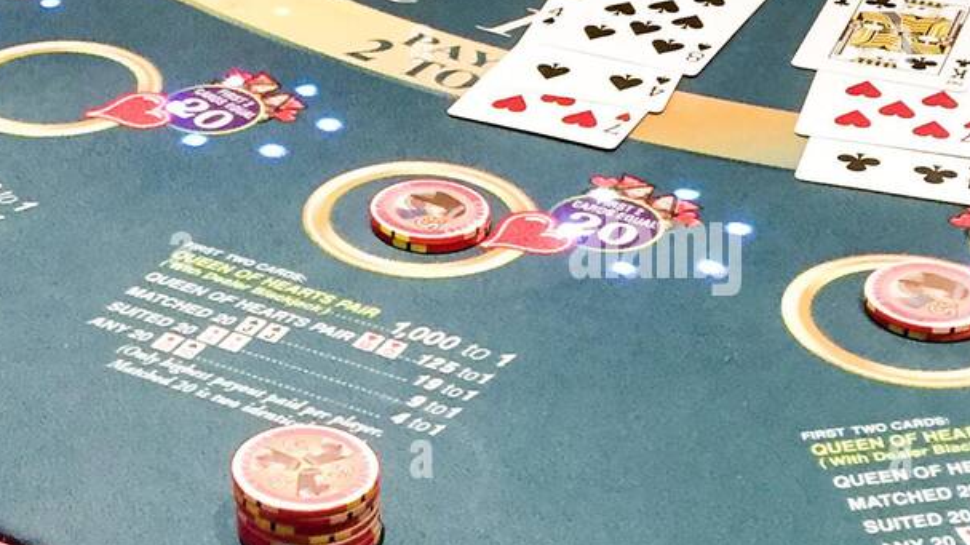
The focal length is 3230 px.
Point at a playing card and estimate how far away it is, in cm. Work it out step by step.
Pixel: (649, 18)
Edge pixels: (531, 24), (759, 7)
Size in the image = sqrt((759 - 531)**2 + (24 - 7)**2) = 229 px
True size ~ 7.6 cm
Depth = focal length * true size / size in the image = 3230 * 7.6 / 229 = 107.2 cm
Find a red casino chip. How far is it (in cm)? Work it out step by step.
Pixel: (306, 472)
Edge pixels: (230, 470), (377, 475)
Size in the image = sqrt((377 - 230)**2 + (475 - 470)**2) = 147 px
True size ~ 3.9 cm
Depth = focal length * true size / size in the image = 3230 * 3.9 / 147 = 85.7 cm
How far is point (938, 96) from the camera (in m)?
1.025
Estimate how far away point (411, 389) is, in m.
0.903
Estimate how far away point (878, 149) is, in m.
1.004
